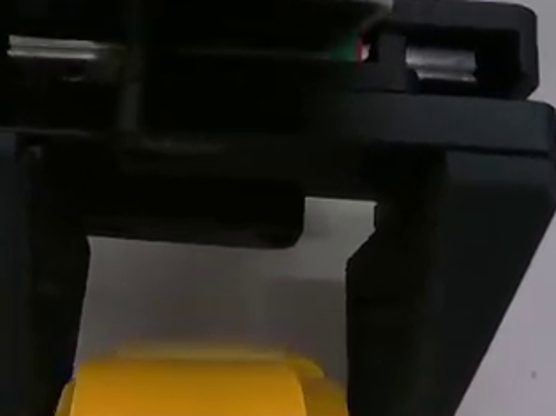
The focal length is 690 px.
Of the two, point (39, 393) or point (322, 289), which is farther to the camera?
point (322, 289)

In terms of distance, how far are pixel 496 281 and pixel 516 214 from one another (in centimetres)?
1.1

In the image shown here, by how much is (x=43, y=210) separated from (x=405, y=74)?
64mm

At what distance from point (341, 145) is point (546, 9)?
19.7 cm

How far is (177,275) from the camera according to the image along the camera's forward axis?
186 mm

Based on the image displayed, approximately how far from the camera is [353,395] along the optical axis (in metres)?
0.144

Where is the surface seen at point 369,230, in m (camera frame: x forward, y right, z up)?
(0.200, 0.025, -0.007)

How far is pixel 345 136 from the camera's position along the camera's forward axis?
0.111 meters

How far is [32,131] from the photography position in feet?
0.357

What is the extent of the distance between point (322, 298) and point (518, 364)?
0.165 ft

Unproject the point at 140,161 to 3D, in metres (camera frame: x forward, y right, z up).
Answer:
(0.112, -0.023, 0.008)

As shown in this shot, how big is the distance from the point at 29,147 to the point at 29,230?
0.045 feet

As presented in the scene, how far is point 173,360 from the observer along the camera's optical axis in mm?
101

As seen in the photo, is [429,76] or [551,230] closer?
[429,76]

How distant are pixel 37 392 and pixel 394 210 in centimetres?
7.3

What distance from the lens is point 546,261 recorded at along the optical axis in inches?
7.76

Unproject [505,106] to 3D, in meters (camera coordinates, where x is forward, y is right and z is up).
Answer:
(0.116, 0.035, 0.016)

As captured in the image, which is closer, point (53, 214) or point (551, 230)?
point (53, 214)

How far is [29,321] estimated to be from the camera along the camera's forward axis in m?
0.107

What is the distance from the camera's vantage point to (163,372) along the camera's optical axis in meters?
0.097

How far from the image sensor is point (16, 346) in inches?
4.19
